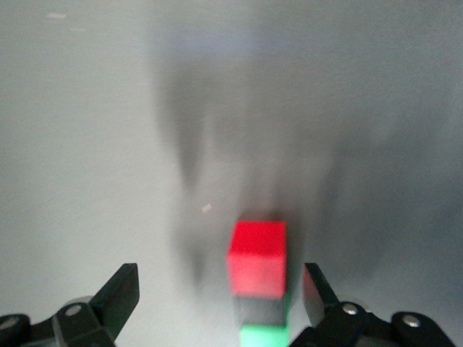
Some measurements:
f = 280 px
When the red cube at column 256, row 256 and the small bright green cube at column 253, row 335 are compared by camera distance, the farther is the small bright green cube.
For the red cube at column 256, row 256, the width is 3 cm.
